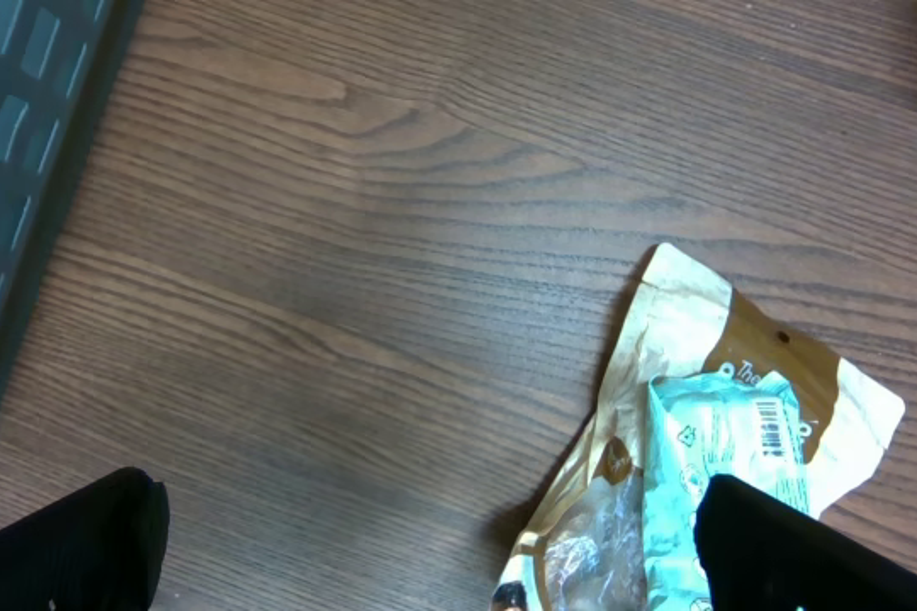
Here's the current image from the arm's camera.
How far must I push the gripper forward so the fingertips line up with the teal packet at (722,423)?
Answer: ~121 millimeters
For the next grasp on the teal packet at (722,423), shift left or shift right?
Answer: Right
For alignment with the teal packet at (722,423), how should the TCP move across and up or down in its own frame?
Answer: Right: 131 millimeters; down: 78 millimeters
